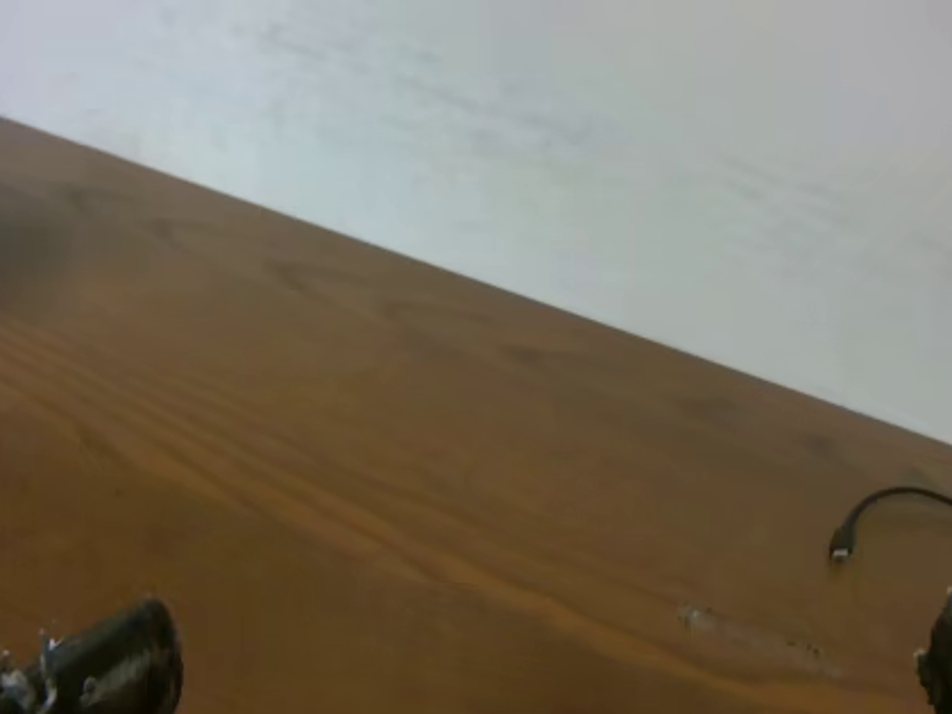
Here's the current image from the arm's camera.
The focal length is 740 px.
### Is the wooden side board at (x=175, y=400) further left than the gripper is?
(1) No
(2) Yes
(2) Yes

### Distance from the jaw tips to the wooden side board along the approach axis?
(1) 632 mm
(2) 296 mm
(3) 65 mm
(4) 138 mm
(2) 296 mm

